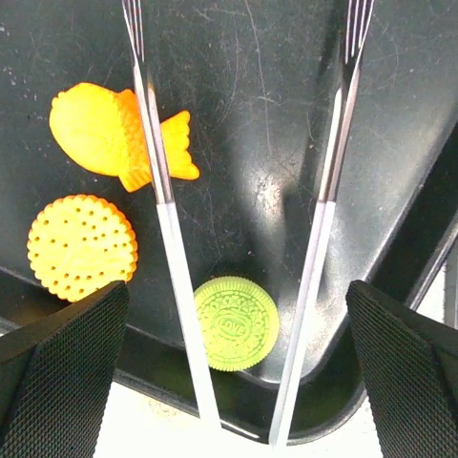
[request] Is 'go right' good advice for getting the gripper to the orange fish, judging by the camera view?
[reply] no
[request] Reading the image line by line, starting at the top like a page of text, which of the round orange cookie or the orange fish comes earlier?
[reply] the orange fish
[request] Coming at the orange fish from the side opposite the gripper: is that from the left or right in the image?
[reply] left
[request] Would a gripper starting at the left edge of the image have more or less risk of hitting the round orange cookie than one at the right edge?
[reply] more
